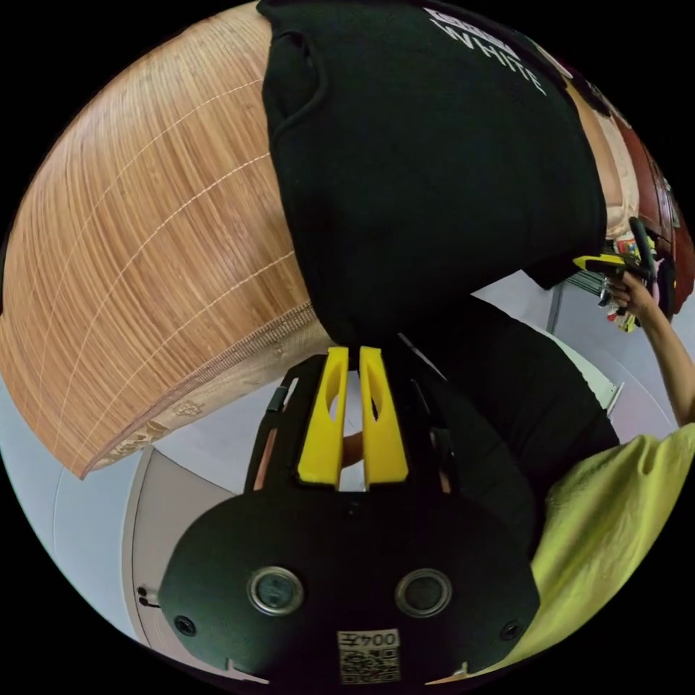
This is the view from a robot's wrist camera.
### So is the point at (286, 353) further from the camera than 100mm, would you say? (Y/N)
Y

